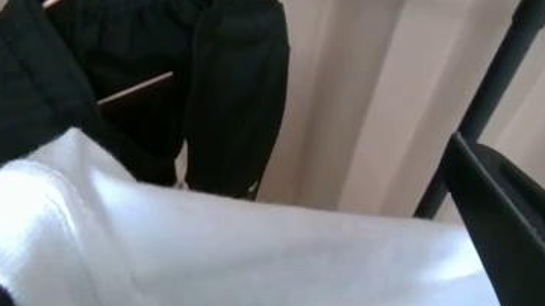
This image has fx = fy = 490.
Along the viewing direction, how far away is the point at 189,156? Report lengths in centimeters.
58.3 cm.
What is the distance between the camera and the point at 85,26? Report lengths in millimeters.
The depth is 452 mm.
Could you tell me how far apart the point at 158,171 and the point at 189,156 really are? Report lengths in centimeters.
Best guess: 7.6 cm.
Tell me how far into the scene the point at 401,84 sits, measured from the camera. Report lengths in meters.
0.863 m.
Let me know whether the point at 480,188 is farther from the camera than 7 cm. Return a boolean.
True
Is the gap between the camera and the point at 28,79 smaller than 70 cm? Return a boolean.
True
